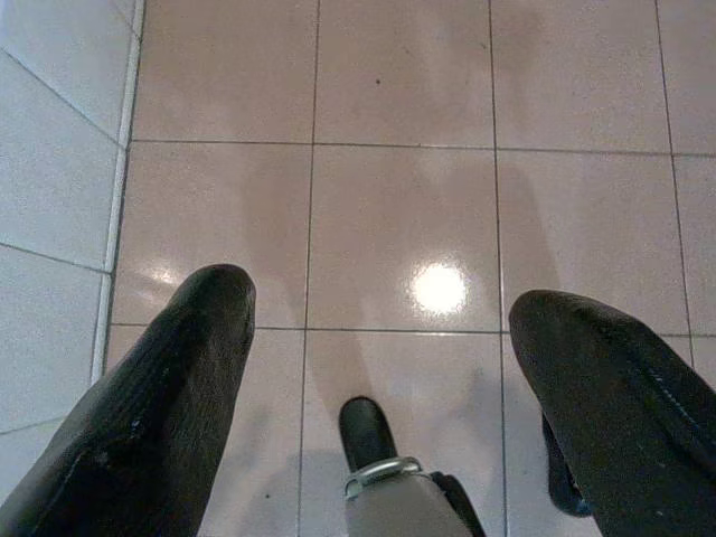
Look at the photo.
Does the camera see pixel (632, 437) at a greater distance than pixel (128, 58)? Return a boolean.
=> false
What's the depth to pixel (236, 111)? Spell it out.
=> seventy-one centimetres
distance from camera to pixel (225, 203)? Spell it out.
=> sixty-nine centimetres
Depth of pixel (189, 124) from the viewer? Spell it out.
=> seventy-one centimetres
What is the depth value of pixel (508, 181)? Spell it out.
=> seventy centimetres
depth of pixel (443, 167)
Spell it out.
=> seventy centimetres
